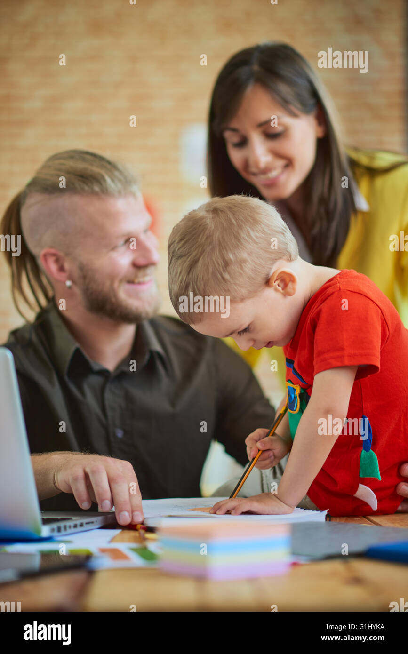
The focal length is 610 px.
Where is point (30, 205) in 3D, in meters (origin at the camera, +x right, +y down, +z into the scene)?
(-0.48, -0.34, 1.68)

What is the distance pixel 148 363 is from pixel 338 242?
0.64m

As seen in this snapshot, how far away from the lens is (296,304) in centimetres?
97

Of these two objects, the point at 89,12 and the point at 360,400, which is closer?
the point at 360,400

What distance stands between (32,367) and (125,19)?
10.2ft

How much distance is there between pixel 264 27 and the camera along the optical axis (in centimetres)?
383

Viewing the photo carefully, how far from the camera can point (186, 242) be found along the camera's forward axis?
3.07ft

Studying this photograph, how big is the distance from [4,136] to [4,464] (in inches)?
145

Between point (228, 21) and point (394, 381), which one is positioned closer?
point (394, 381)

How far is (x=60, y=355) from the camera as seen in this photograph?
161cm

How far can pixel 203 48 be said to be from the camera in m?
3.85

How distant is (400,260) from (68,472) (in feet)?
3.83

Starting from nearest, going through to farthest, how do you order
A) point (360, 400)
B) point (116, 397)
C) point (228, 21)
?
point (360, 400) → point (116, 397) → point (228, 21)

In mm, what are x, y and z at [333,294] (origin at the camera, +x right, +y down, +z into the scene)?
(194, -48, 907)

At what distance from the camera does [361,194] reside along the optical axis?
1782 millimetres

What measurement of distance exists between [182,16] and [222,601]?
4073mm

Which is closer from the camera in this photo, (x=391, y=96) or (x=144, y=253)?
(x=144, y=253)

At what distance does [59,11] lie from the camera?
391 cm

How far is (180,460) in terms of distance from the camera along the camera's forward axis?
1660 millimetres

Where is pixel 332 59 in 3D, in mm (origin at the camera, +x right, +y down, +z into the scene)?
(810, -1690, 3838)

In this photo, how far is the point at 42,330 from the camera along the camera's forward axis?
1.69 meters

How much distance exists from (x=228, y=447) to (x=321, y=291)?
2.92 ft

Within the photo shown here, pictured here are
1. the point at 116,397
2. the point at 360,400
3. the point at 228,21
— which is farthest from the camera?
the point at 228,21
